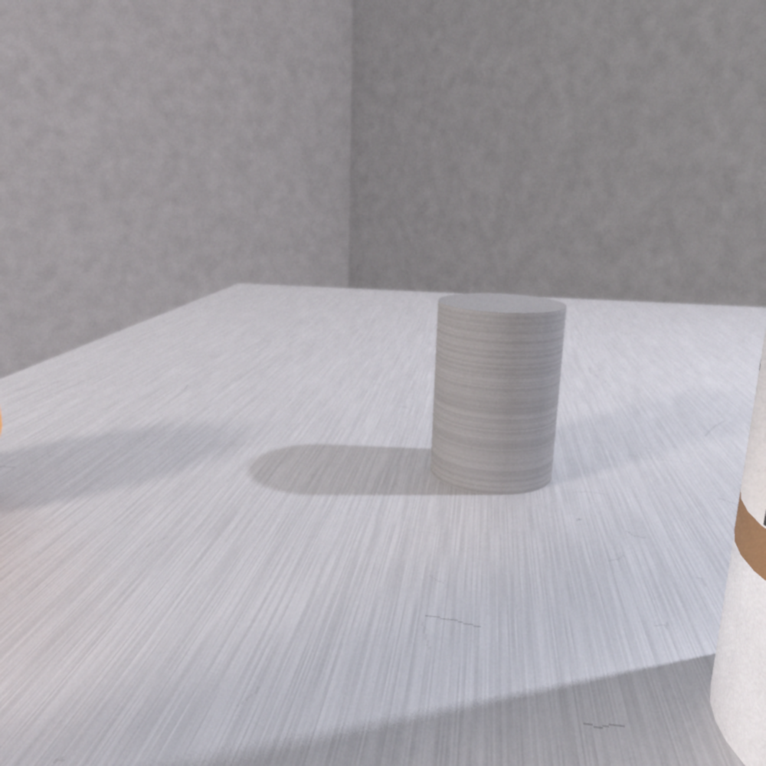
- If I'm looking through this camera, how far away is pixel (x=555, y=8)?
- approximately 313.8 centimeters
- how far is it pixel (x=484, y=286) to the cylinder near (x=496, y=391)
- approximately 342.5 centimeters
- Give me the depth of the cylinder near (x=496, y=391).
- approximately 28.1 centimeters
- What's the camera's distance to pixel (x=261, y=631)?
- approximately 19.9 centimeters
